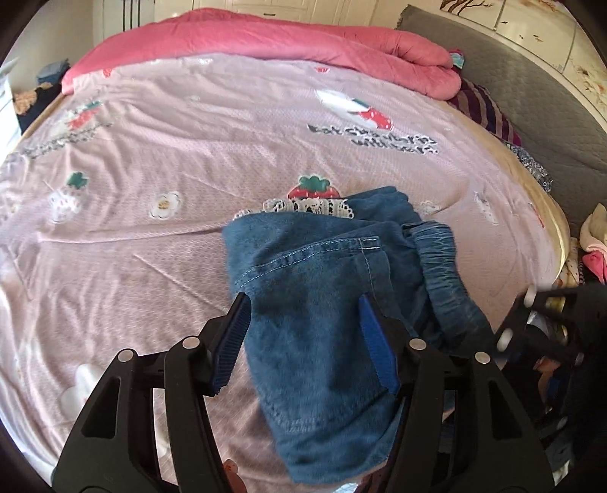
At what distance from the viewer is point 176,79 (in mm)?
350

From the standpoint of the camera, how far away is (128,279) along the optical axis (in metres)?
0.148

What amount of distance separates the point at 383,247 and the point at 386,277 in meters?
0.023

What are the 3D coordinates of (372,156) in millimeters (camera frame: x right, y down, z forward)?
(98, -121, 306)

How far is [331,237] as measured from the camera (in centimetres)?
14.5

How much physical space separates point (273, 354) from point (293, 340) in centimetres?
1.5

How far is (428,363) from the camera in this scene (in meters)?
0.063

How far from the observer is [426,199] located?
10.84 inches

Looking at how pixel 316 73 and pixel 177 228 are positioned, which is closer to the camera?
pixel 177 228

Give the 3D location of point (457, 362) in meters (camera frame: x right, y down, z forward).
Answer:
(0.060, 0.047, 0.067)

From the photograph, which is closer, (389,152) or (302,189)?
(302,189)

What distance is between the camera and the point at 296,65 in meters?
0.469

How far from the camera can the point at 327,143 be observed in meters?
0.301

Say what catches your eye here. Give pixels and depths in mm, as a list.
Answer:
- bed (190,152): 241 mm
- pants (323,303): 121 mm

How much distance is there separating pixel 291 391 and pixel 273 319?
0.140ft

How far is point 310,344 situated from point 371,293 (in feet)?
0.143

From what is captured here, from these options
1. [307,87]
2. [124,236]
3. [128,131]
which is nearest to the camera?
[124,236]

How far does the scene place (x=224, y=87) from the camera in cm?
34.9
